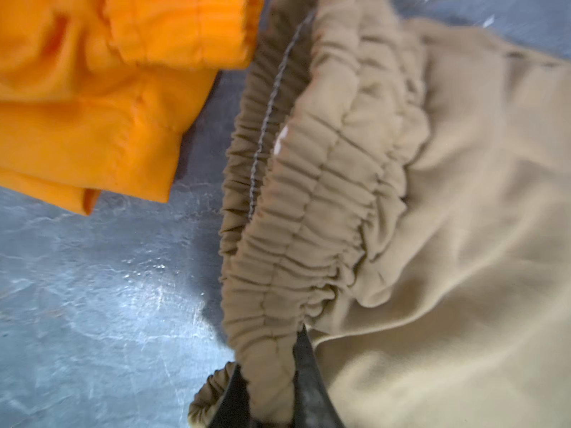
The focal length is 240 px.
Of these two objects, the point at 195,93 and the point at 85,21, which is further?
the point at 195,93

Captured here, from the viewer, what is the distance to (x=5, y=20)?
0.205 ft

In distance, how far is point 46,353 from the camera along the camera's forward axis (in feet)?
0.351

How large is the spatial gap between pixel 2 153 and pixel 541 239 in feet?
0.757

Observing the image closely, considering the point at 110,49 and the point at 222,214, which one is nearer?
the point at 110,49

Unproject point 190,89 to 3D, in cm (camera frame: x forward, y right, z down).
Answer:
(8.4, -3.5, -4.2)

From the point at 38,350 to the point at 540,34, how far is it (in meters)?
0.296

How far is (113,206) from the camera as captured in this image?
102 mm

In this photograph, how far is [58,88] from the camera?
0.067 m

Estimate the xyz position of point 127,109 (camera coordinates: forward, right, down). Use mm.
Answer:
(78, -54, -33)

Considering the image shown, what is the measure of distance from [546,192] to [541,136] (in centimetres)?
2.9

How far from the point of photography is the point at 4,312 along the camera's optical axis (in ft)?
0.327

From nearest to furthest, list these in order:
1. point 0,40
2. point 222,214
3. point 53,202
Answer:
point 0,40, point 53,202, point 222,214

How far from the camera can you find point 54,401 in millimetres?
112

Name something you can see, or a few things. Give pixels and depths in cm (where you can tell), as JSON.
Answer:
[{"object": "gathered khaki waistband", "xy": [305, 222]}, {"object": "orange shorts", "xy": [64, 104], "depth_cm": 7.1}]

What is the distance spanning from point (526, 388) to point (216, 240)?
0.678ft

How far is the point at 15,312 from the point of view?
101 mm

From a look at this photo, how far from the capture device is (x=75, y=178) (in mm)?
79
